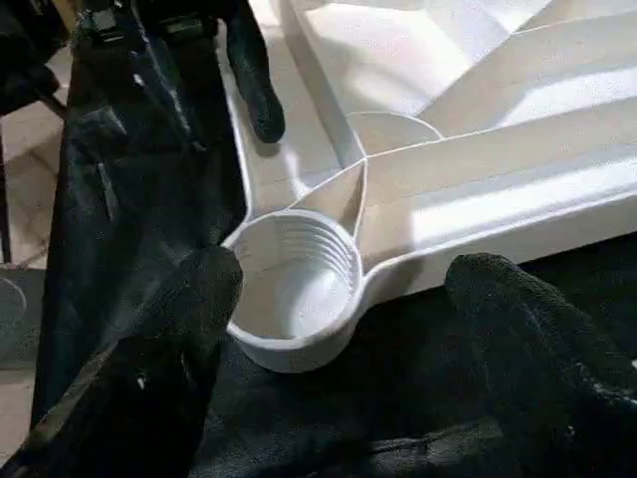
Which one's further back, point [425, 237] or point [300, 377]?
Point [425, 237].
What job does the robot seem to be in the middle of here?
It seems to be handling or positioning a white molded plastic piece that lies on a black surface, possibly as part of an assembly.
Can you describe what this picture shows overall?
A white plastic piece with raised ribs and a round, threaded opening at its corner rests on a black, slightly shiny surface. Dark gripper fingers reach in from the edges of the view. A lighter floor is partly visible at the left.
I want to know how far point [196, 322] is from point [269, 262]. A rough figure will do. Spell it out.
Three inches.
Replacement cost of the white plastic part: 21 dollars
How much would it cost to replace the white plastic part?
Replacing it would cost 21 dollars.
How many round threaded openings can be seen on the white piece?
There is one round threaded opening in view.
